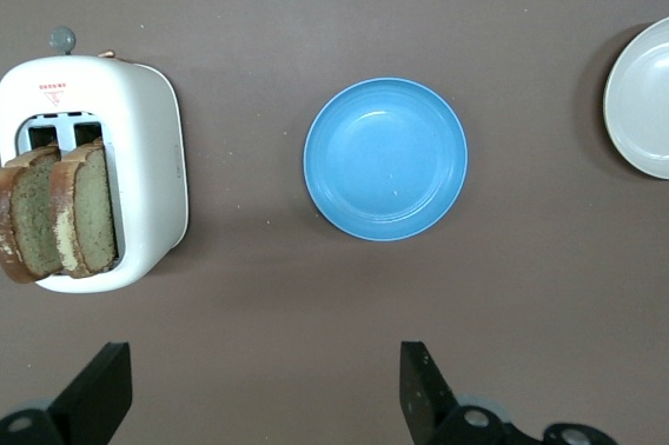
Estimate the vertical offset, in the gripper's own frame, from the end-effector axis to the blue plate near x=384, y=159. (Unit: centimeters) up by 5.1 cm
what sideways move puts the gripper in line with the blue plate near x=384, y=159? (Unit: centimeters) right by 11.9 cm
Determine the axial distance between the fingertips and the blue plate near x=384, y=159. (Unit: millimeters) 406 mm
